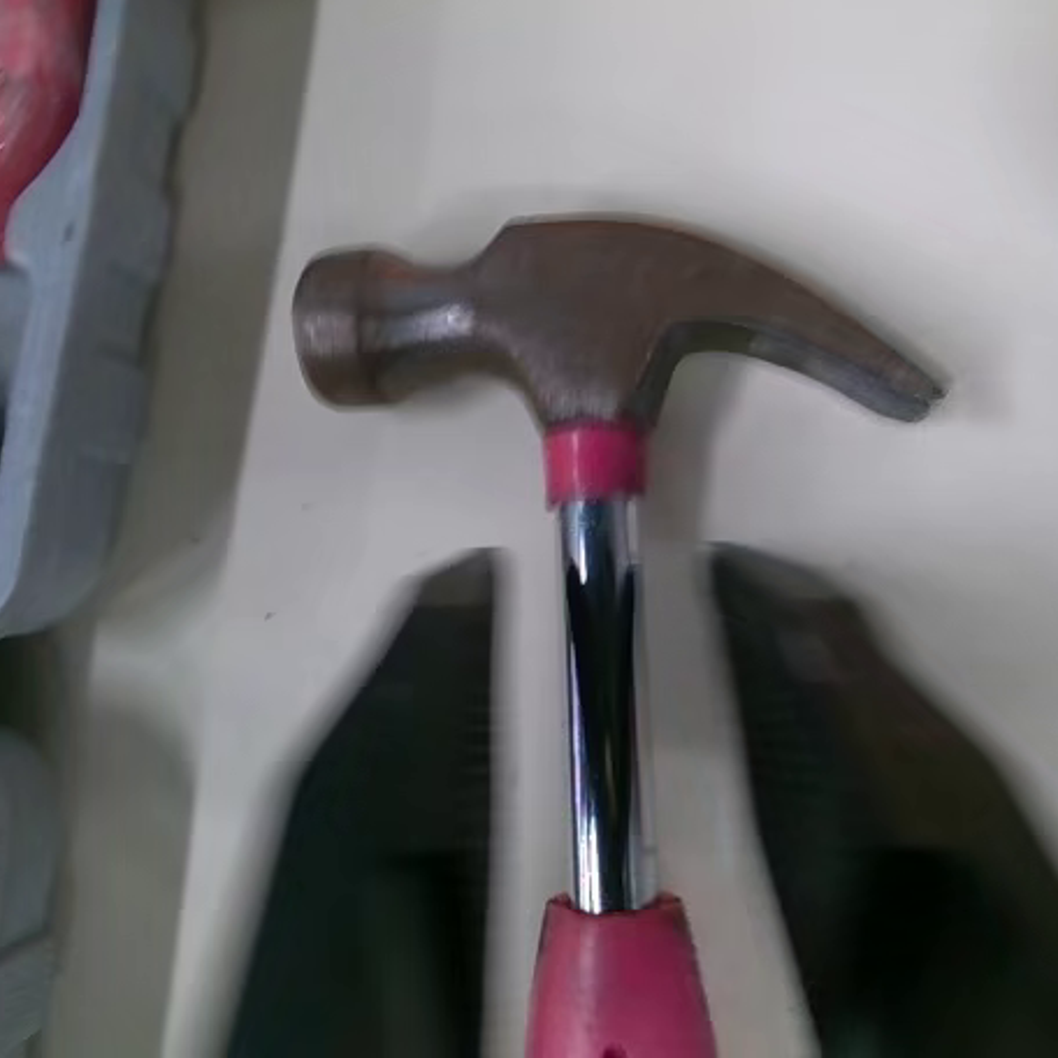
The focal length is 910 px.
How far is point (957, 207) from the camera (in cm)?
10.2
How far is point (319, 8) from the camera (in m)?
0.125
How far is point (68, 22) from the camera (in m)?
0.112
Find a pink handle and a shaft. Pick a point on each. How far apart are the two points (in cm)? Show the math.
Pink handle: pixel (620, 994), depth ≈ 8.7 cm
Shaft: pixel (599, 530), depth ≈ 9.5 cm
Offset in the image plane ≈ 4.5 cm
Depth offset = 9.5 - 8.7 = 0.8 cm
Straight-line distance = √(offset in the image plane² + depth offset²) = √(4.5² + 0.8²) = 4.6 cm
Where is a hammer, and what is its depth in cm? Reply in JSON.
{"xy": [578, 309], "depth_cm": 9.7}
